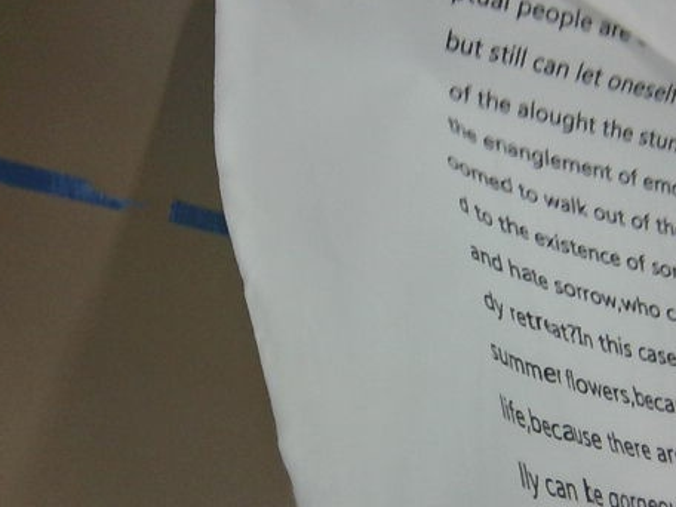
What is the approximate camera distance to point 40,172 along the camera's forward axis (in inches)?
11.33

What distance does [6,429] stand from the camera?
11.48 inches

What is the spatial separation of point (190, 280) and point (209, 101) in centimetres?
7.9

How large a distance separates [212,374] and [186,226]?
0.068 metres

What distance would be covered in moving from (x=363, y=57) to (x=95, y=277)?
150 mm

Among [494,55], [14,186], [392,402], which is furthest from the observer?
[494,55]

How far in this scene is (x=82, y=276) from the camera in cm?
29.4

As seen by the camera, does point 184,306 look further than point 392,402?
Yes

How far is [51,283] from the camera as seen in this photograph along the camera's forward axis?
0.291 m

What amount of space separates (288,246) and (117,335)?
0.100 m

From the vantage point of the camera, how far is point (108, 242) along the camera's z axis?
0.297m

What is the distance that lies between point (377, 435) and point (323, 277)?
61 mm

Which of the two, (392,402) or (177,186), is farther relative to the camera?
(177,186)

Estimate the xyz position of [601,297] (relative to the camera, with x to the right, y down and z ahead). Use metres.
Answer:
(0.108, 0.018, 0.288)

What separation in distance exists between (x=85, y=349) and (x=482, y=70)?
8.32 inches

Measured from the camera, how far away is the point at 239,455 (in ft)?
1.037

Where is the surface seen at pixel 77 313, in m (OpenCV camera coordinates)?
(-0.113, 0.026, 0.295)

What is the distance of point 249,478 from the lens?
1.043 ft

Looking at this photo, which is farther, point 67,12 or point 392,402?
point 67,12

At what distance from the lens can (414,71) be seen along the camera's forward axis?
303 millimetres

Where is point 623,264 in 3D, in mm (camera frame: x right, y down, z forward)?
(119, 5, 295)

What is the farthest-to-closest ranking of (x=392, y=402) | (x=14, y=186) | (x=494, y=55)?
(x=494, y=55) > (x=14, y=186) > (x=392, y=402)

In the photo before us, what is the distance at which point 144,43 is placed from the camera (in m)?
0.297
